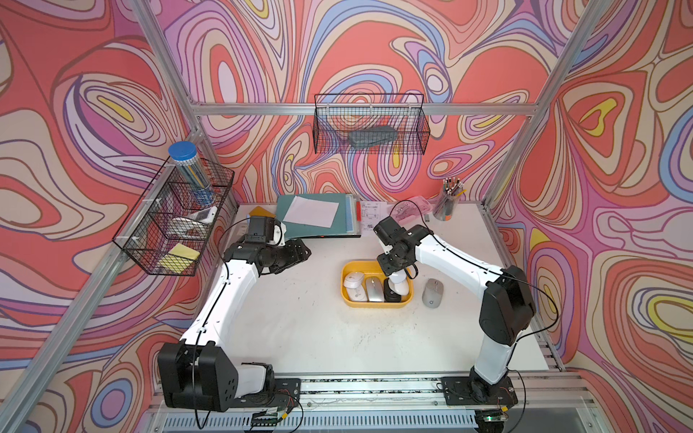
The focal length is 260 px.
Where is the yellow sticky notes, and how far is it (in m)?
(180, 257), 0.640 m
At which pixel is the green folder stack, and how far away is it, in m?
(346, 222), 1.124 m
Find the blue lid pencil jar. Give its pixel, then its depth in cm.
(188, 162), 72.4 cm
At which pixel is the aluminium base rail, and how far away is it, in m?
(328, 404), 0.735 m
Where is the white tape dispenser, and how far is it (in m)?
(194, 224), 0.718 m
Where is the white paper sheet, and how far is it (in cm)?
(305, 211), 116.6 cm
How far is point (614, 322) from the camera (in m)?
0.669
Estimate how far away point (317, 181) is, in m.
1.179
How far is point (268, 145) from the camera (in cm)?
103.8
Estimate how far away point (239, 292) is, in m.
0.499
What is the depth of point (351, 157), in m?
1.097
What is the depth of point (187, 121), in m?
0.913
